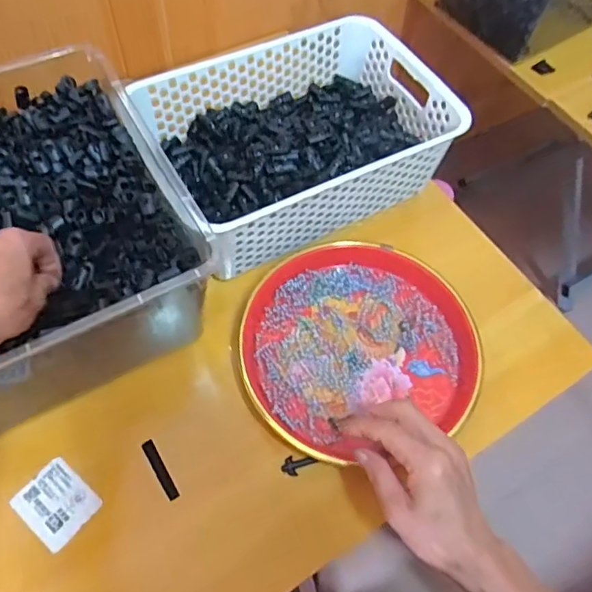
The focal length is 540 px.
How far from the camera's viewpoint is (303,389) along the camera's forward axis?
499mm

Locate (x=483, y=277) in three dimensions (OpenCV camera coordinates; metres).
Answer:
(0.207, -0.021, 0.595)

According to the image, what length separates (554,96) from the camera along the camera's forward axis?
2.385 feet

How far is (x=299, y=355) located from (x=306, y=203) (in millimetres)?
144

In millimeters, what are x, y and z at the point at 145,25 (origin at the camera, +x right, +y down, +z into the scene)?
(-187, -337, 652)

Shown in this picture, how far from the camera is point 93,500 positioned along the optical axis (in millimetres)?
453

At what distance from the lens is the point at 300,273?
55.4 centimetres

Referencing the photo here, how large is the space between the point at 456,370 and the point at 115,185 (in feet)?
1.17

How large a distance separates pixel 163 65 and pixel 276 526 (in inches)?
22.95

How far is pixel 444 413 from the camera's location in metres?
0.50

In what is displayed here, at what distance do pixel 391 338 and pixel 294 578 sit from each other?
23.4 cm

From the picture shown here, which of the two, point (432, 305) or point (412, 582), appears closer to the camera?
point (412, 582)

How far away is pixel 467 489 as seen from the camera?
37.4 centimetres

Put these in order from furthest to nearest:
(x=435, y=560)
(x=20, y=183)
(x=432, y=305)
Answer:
(x=432, y=305) → (x=20, y=183) → (x=435, y=560)

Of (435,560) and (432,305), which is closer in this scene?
(435,560)

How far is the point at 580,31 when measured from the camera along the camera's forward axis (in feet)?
2.59

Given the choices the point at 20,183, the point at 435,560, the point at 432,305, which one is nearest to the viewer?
the point at 435,560

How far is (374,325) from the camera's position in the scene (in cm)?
53.6

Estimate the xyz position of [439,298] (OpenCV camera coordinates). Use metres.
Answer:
(0.144, 0.001, 0.542)

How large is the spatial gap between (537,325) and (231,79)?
16.48 inches

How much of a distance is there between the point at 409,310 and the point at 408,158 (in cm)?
15.2

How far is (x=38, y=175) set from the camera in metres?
0.48
